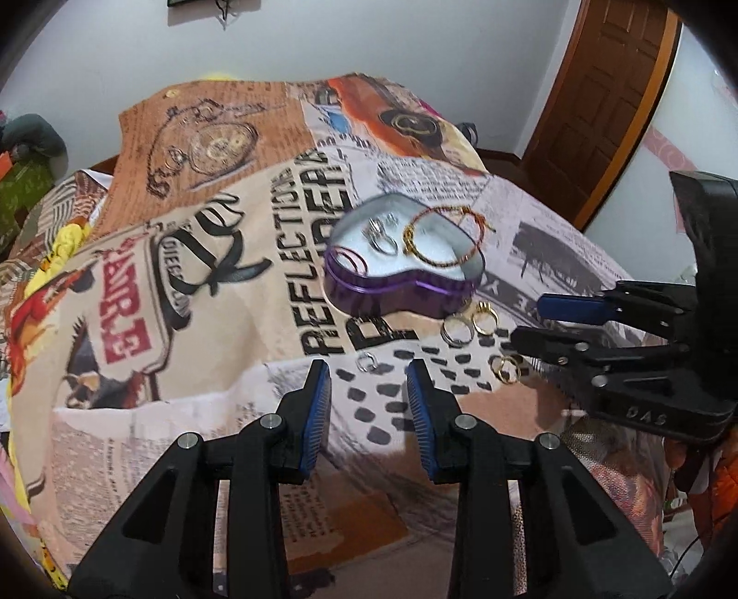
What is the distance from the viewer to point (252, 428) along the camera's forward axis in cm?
7.2

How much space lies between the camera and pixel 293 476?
6.5 centimetres

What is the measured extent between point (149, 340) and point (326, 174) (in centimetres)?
20.4

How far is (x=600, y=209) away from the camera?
2.810 feet

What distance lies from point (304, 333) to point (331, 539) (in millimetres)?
104

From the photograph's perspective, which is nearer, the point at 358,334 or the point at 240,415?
the point at 240,415

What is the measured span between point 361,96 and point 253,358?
695mm

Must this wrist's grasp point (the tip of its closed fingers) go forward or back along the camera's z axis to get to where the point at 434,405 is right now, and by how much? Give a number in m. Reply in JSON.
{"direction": "back", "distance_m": 0.041}

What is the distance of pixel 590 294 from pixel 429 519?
0.241 meters

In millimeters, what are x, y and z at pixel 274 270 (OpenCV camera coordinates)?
(-61, -17, 175)

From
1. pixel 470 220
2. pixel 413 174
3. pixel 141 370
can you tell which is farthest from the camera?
pixel 413 174

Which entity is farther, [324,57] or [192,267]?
[324,57]

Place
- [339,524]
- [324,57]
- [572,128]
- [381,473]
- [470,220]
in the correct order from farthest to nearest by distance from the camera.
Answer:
[572,128] → [324,57] → [470,220] → [381,473] → [339,524]

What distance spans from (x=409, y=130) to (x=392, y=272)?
21.16 inches

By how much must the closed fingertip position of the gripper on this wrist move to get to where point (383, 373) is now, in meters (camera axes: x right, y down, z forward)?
(0.007, 0.005, 0.013)

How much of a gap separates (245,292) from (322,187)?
12.4 centimetres

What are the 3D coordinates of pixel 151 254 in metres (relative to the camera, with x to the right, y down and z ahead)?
(-0.172, -0.034, 0.174)

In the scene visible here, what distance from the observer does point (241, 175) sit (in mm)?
370

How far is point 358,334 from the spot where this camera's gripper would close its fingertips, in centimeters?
3.3

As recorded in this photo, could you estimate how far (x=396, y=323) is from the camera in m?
0.171

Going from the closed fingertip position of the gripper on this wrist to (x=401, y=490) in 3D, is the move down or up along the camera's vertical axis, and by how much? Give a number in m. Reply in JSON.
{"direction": "down", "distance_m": 0.046}

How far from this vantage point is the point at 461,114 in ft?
4.767

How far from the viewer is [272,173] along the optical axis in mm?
269

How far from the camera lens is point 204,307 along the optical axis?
6.19 inches

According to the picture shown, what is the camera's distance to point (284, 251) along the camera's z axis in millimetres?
194

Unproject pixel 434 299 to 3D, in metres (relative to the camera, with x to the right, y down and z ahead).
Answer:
(0.039, 0.002, 0.166)

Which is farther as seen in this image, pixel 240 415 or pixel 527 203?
pixel 527 203
